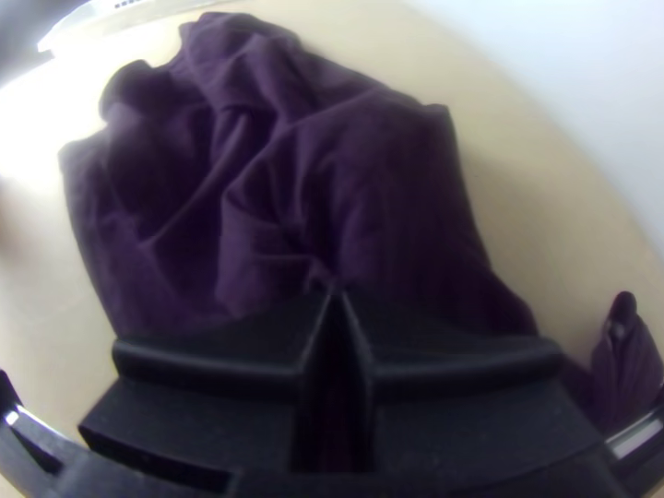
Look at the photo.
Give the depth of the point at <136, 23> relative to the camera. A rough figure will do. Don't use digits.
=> Thirty-two centimetres
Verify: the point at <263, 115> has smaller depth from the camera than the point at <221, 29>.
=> Yes
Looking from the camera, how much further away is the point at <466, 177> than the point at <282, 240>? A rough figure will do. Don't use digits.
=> Eight centimetres
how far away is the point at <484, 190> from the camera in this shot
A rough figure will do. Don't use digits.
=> Twenty-three centimetres
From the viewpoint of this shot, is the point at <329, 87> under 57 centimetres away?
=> Yes
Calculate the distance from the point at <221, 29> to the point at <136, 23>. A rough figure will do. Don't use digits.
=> Twenty-four centimetres
